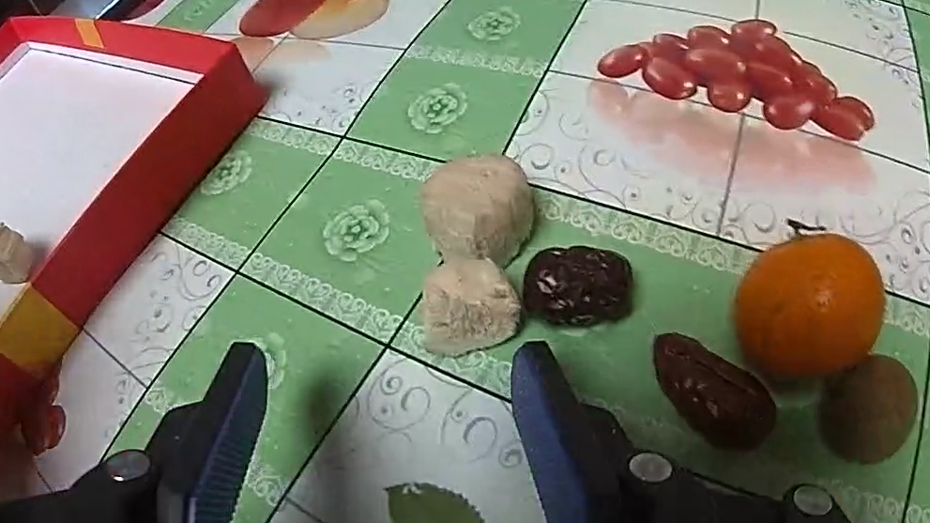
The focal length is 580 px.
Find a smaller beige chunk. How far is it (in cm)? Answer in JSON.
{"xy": [473, 311], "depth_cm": 12.6}
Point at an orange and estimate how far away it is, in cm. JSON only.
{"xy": [812, 302], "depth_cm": 8.5}
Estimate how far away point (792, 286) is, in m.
0.089
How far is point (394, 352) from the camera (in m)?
0.141
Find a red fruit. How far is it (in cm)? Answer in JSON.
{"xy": [665, 77], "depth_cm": 16.9}
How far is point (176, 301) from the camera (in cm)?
17.4
